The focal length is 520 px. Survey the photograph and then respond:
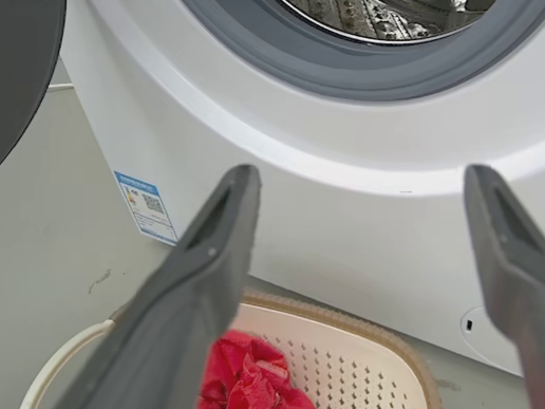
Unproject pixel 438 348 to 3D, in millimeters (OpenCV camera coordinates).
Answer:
(189, 165, 595)

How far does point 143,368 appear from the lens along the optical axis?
0.077 metres

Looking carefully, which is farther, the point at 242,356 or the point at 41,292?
the point at 41,292

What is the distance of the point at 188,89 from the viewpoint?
20.08 inches

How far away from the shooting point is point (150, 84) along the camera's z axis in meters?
0.513

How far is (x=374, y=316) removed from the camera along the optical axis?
58.9 centimetres

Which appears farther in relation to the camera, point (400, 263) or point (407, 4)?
point (407, 4)

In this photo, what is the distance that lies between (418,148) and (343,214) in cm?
11.0

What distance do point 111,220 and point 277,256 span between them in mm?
344

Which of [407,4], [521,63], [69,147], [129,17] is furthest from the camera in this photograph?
[69,147]

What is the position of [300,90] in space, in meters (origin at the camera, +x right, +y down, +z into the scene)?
(0.023, -0.097, 0.443)

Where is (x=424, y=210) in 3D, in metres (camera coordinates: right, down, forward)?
(0.126, 0.006, 0.432)

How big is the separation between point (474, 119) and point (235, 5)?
0.734 ft

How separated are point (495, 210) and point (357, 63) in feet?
1.077

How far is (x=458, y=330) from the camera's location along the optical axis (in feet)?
1.713

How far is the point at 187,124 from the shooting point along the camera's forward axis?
52.4cm

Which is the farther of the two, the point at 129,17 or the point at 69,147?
the point at 69,147

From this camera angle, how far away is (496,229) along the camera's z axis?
0.301 feet

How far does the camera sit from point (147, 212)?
2.294 feet

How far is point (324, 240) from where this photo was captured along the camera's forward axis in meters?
0.537

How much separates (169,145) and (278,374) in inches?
10.07

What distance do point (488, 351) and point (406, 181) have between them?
220 mm

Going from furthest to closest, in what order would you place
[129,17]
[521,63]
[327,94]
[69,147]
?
[69,147]
[129,17]
[327,94]
[521,63]
